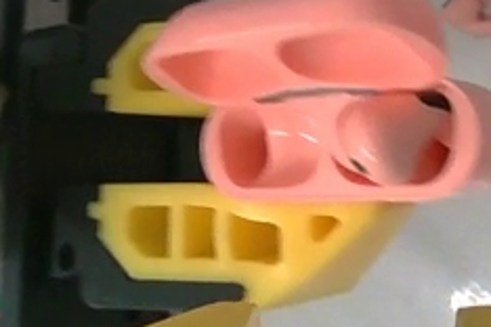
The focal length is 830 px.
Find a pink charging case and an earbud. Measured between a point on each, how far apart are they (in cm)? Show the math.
Pink charging case: at (311, 74), depth ≈ 14.6 cm
Earbud: at (389, 133), depth ≈ 13.7 cm
Offset across the image ≈ 1.6 cm
Depth offset = 14.6 − 13.7 = 0.9 cm
Total distance = √(offset across the image² + depth offset²) = √(1.6² + 0.9²) = 1.8 cm
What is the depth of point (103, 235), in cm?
17.3
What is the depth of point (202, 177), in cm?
20.0
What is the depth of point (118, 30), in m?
0.181
